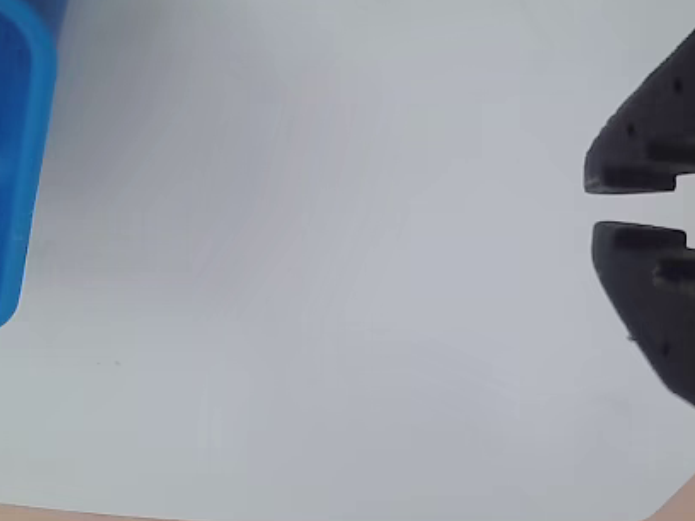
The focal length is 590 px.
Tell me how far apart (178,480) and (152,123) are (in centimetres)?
19.0

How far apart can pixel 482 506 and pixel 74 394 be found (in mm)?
233

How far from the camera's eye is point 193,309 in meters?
0.284

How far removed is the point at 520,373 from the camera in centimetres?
29.9

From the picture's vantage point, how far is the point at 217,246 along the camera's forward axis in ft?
0.897

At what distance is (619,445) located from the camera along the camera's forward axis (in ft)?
1.032

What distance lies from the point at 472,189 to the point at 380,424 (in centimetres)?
13.2

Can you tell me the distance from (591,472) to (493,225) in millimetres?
163

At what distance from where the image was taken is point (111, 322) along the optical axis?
0.936 feet

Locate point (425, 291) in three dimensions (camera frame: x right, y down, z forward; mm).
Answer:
(37, 15, 282)

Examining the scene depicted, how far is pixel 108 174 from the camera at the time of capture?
0.262 meters

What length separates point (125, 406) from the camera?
301 mm

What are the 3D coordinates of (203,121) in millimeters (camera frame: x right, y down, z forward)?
(-59, -56, 254)

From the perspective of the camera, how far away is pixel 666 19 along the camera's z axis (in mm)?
242

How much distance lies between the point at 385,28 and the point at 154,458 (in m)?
0.242

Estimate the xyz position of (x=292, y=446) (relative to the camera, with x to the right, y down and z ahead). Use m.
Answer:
(-0.030, 0.101, 0.312)

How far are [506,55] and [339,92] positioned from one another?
0.223 ft

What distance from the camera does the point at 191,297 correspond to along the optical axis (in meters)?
0.282
